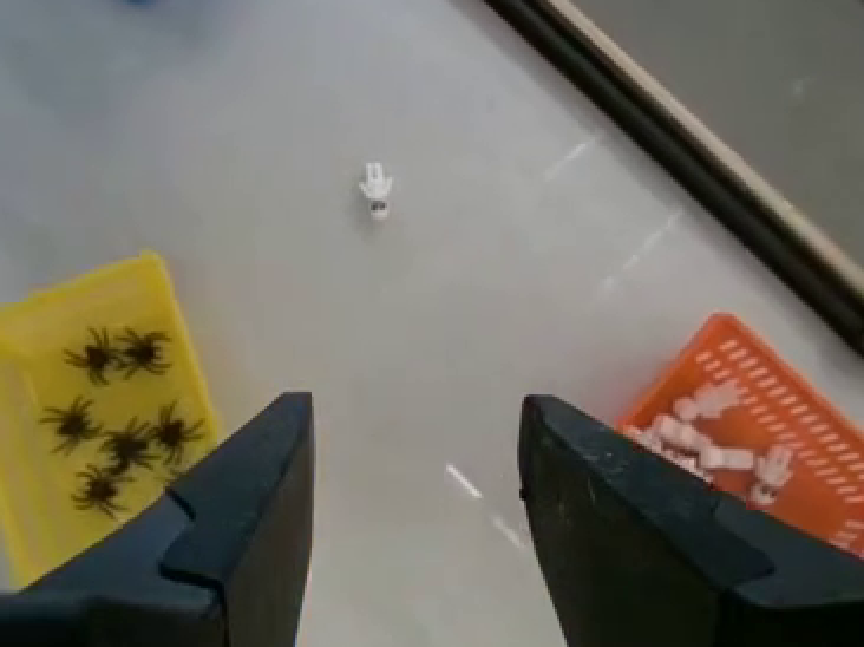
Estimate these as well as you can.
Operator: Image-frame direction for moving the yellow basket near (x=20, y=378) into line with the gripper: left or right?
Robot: Right.
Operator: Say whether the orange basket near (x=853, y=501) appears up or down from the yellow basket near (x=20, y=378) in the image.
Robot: Down.
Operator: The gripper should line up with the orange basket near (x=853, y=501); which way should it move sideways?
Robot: Right.
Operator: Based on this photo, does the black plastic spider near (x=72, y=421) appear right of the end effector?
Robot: Nope.
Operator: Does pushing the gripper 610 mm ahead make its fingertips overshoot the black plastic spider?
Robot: Yep.
